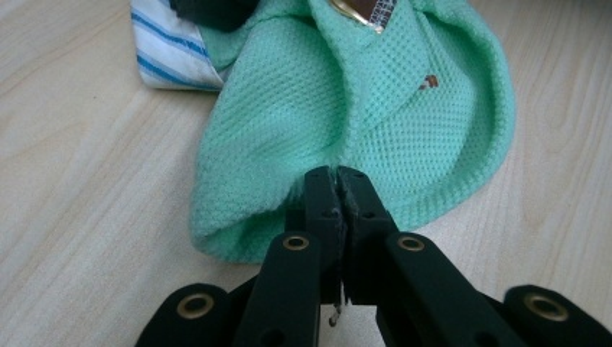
Need the closer of the point at x=479, y=84 and the point at x=18, y=315 to the camera.
=> The point at x=18, y=315.
Which is closer to where the photo was taken from, the point at x=312, y=35 or the point at x=295, y=219?
=> The point at x=295, y=219.
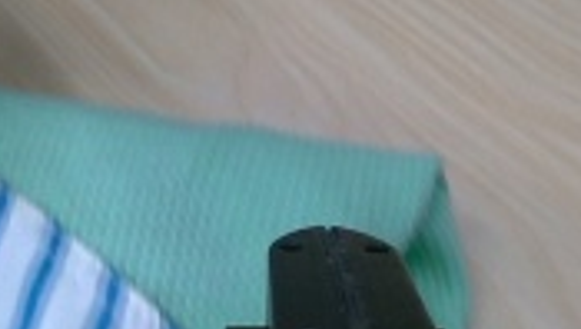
Need the closer of the point at x=532, y=14 and the point at x=340, y=247 to the camera.
=> The point at x=340, y=247.
Which is closer to where the photo was taken from, the point at x=307, y=64 or the point at x=403, y=280?
=> The point at x=403, y=280.
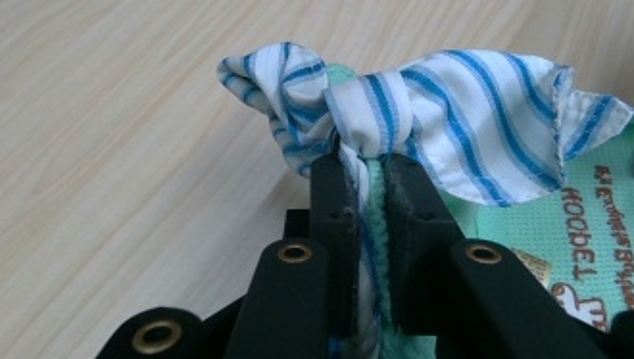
Need the closer of the point at x=148, y=106 and the point at x=508, y=100 to the camera.
=> The point at x=508, y=100.
Which is closer to where the photo was taken from, the point at x=513, y=10 or the point at x=164, y=169?
=> The point at x=164, y=169.
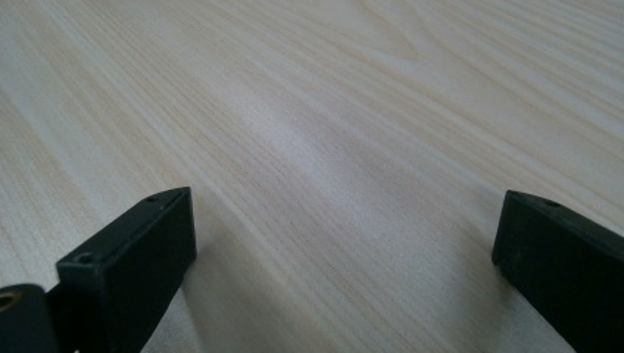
Need the closer of the point at x=431, y=200 and the point at x=206, y=36 to the camera.
=> The point at x=431, y=200.
Which is closer to where the photo was taken from, the point at x=127, y=219 or the point at x=429, y=138?
=> The point at x=127, y=219.
